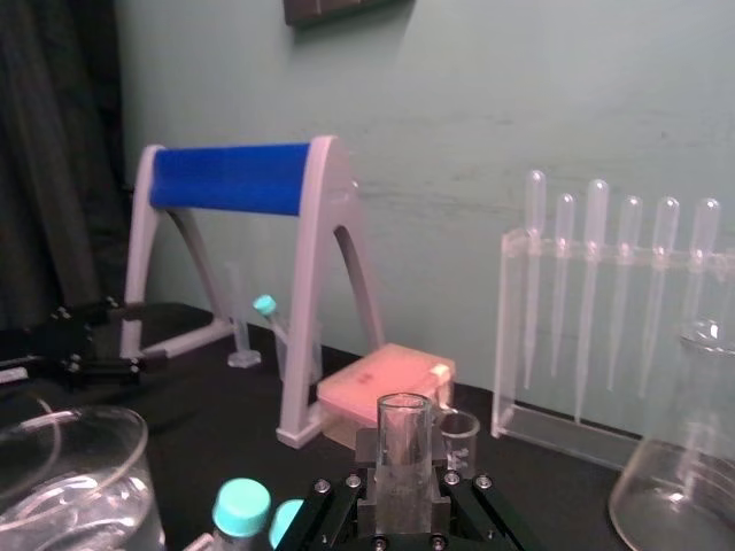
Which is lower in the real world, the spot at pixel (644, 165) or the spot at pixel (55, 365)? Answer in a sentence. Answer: It's the spot at pixel (55, 365).
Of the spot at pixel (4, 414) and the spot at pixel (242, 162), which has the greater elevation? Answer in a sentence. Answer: The spot at pixel (242, 162) is higher.
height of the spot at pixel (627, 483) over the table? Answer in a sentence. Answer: It's 29 millimeters up.
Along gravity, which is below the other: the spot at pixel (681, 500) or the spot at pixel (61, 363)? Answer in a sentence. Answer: It's the spot at pixel (681, 500).
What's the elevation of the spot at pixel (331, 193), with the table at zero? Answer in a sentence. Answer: It's 224 millimeters up.
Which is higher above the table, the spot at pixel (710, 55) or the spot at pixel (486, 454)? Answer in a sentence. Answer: The spot at pixel (710, 55) is higher.
